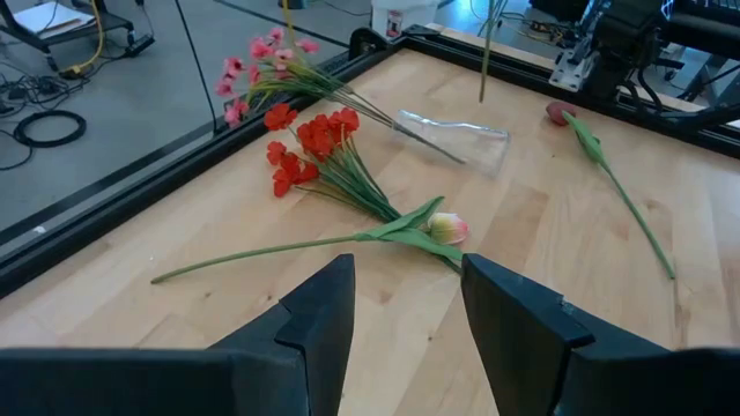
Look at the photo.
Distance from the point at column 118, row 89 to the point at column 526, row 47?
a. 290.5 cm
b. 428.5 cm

a. 290.5 cm

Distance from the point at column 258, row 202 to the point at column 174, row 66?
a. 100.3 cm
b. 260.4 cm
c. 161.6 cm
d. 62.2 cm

b. 260.4 cm

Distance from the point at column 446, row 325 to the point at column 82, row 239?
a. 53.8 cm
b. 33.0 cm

b. 33.0 cm

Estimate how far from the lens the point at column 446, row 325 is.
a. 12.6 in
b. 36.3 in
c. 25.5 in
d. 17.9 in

a. 12.6 in

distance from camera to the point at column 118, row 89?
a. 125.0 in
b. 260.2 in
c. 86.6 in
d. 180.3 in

c. 86.6 in

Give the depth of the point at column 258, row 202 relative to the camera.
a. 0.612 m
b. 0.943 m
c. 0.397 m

c. 0.397 m

